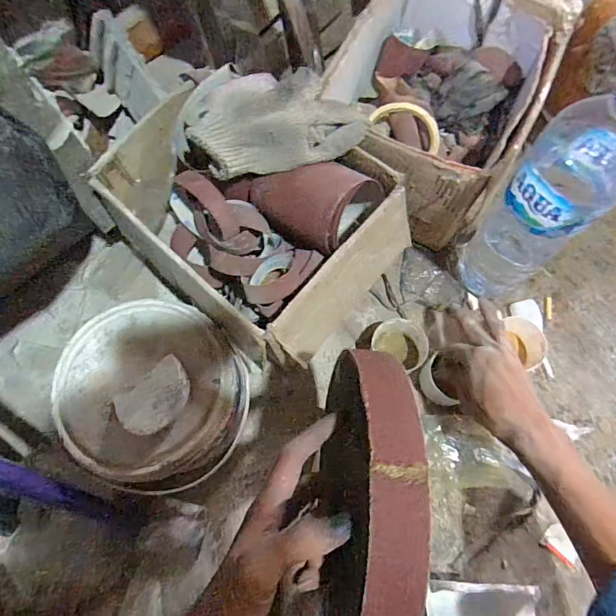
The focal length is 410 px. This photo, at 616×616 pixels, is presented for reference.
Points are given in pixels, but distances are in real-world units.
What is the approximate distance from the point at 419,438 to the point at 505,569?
0.35m

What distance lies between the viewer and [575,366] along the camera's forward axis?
20.58 inches

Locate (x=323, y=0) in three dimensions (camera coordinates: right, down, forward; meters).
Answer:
(0.022, -0.451, 0.607)

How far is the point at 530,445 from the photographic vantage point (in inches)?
14.21

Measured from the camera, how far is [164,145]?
0.49 meters

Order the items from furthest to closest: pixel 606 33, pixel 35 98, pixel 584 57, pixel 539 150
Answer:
1. pixel 584 57
2. pixel 606 33
3. pixel 539 150
4. pixel 35 98

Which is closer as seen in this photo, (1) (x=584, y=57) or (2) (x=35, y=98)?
(2) (x=35, y=98)

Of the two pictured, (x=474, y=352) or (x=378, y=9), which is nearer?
(x=474, y=352)

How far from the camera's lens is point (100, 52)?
53.5cm

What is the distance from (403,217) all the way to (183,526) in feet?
1.38

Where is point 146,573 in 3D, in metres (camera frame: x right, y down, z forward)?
(-0.179, 0.293, 0.457)

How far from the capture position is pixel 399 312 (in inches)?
21.83

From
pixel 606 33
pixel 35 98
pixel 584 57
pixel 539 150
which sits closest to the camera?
pixel 35 98

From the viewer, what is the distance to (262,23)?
448 mm

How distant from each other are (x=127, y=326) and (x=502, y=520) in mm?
468

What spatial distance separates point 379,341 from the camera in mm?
556

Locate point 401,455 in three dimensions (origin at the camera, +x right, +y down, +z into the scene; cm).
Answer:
(5.1, 8.0, 22.4)

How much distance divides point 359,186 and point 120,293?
1.265ft

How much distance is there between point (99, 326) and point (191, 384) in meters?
0.12

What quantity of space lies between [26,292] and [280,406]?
374 mm

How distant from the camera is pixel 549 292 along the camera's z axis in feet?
1.84

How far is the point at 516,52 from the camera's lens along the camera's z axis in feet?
1.82

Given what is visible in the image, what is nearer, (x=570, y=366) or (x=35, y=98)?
(x=35, y=98)
